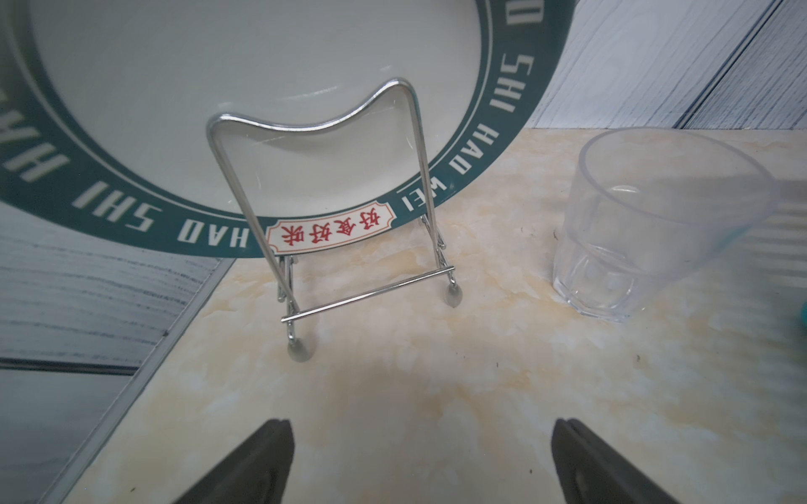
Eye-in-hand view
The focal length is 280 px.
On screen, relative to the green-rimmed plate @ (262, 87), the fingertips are lower.
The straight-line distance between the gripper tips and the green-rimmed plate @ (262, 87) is 121 millimetres.
